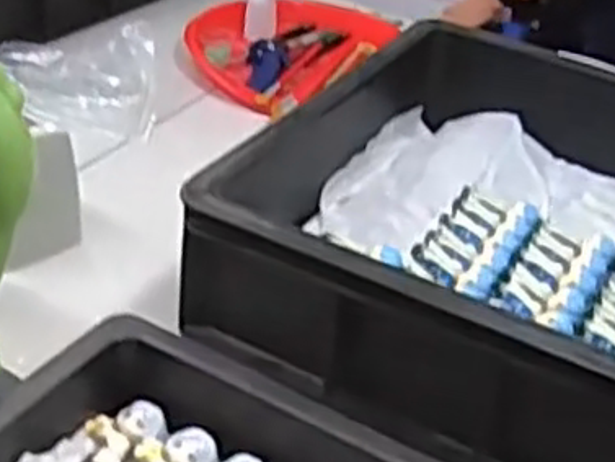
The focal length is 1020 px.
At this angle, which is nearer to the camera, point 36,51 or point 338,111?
point 338,111

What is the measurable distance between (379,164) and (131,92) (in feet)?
0.923

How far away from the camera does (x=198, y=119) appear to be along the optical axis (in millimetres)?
1002

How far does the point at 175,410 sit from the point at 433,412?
0.156 m

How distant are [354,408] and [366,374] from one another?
0.029 meters

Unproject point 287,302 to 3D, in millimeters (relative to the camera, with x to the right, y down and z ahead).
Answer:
(-12, 45, 639)

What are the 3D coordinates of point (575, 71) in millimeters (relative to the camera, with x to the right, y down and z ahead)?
(228, -137, 870)

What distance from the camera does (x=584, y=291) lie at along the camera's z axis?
714 mm

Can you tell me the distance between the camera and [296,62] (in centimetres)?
107.8

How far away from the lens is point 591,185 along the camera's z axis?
883 millimetres

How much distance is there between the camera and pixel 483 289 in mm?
708

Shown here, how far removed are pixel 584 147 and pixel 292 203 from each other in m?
0.277

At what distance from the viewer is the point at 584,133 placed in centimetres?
87.7

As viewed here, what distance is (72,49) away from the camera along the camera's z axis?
1.013 meters

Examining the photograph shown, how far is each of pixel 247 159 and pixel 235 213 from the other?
0.216 feet

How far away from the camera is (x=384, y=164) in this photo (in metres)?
0.866

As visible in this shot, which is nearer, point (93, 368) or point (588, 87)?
point (93, 368)

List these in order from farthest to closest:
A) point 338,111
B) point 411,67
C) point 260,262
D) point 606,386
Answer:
point 411,67 → point 338,111 → point 260,262 → point 606,386

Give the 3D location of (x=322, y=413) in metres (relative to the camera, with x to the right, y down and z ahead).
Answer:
(0.008, 0.096, 0.535)

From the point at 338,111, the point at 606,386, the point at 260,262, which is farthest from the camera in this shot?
the point at 338,111

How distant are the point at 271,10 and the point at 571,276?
55.3cm

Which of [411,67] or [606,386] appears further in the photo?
[411,67]

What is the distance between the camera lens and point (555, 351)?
0.551 m
